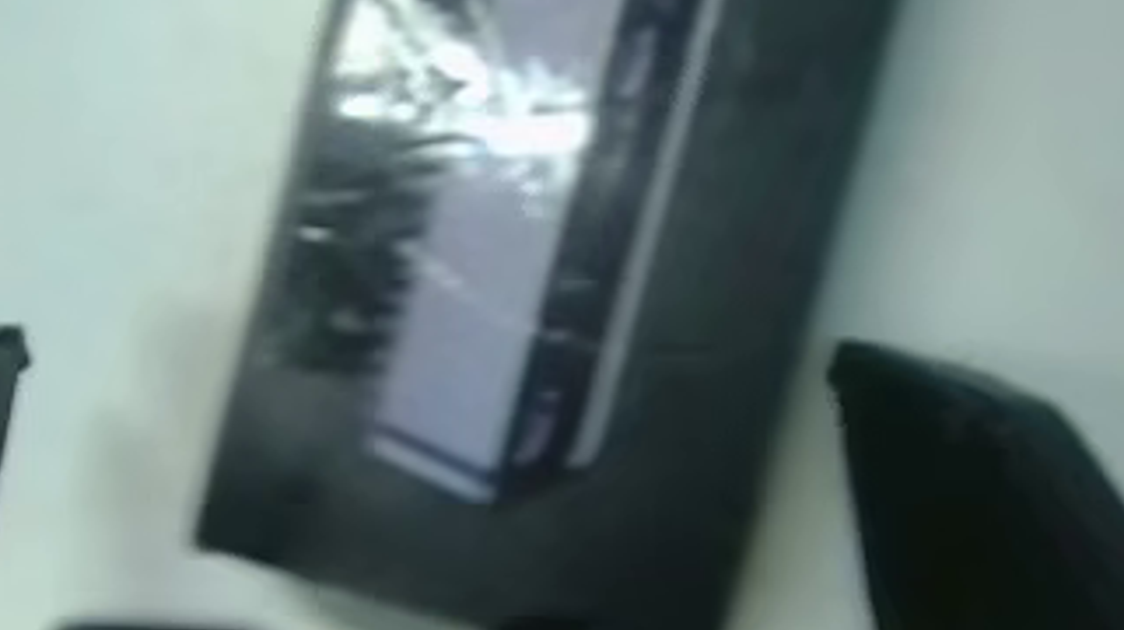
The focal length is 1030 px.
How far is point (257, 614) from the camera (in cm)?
12.3
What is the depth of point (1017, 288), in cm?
10.8
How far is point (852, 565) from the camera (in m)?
0.12
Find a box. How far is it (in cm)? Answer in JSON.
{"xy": [607, 29], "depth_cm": 9.7}
